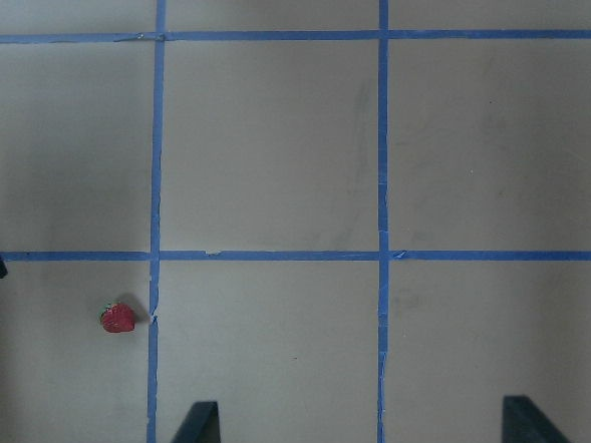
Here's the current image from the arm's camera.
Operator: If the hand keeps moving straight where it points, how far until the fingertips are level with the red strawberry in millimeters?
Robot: 303
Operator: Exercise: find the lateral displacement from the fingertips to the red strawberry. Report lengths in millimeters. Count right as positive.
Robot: -223
